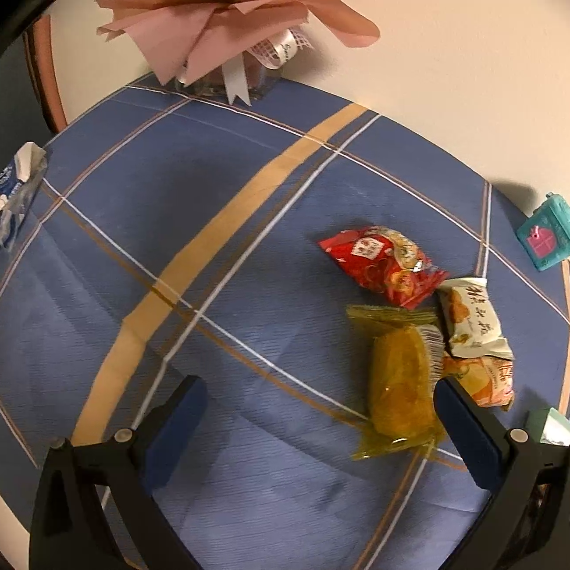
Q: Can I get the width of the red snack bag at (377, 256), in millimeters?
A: Roughly 49 millimeters.
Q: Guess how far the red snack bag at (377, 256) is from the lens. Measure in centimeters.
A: The depth is 18.8 centimeters.
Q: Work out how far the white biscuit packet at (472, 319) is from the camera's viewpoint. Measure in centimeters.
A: The depth is 19.3 centimeters.
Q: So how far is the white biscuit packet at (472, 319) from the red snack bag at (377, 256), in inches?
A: Roughly 3.7 inches.
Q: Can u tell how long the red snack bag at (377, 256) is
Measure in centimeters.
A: I make the red snack bag at (377, 256) about 7.6 centimeters.
